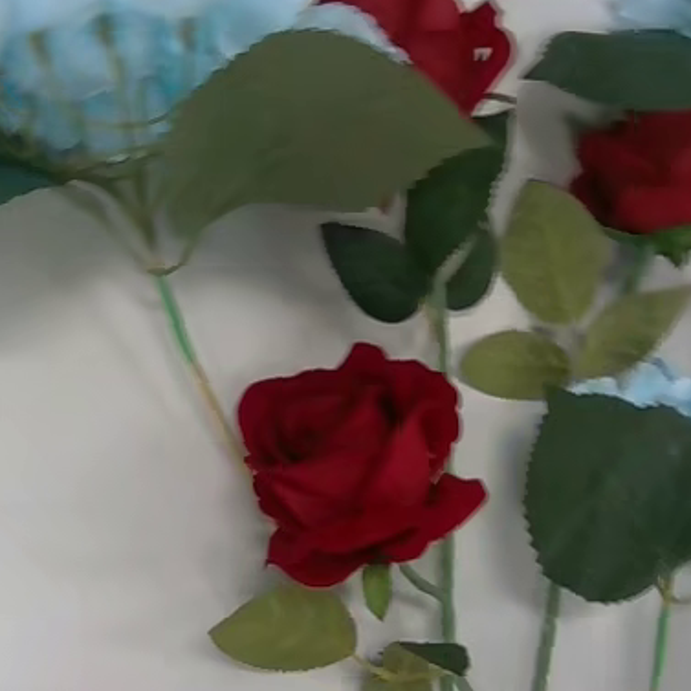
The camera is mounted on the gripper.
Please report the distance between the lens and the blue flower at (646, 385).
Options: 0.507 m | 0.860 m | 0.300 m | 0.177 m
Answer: 0.300 m
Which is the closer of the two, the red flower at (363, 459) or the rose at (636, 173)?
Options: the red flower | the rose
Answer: the red flower
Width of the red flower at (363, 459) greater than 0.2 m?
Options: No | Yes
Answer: No
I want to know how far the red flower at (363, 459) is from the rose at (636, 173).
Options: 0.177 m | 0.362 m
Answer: 0.177 m
